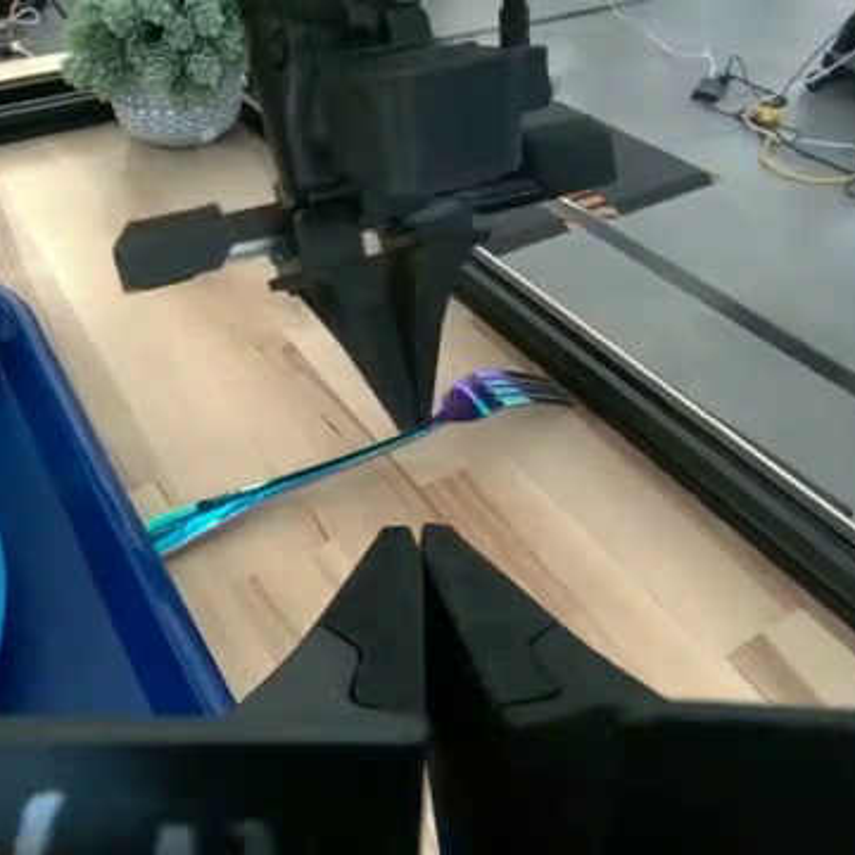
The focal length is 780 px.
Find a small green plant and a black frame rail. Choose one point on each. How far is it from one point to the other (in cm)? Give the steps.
Small green plant: at (167, 48), depth ≈ 46.9 cm
Black frame rail: at (701, 476), depth ≈ 30.6 cm
Offset across the image ≈ 35.0 cm
Depth offset = 46.9 - 30.6 = 16.3 cm
Straight-line distance = sqrt(offset across the image^2 + depth offset^2) = sqrt(35.0^2 + 16.3^2) = 38.6 cm
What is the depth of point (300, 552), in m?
0.289
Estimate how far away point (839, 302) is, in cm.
188.2
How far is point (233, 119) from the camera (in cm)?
55.3
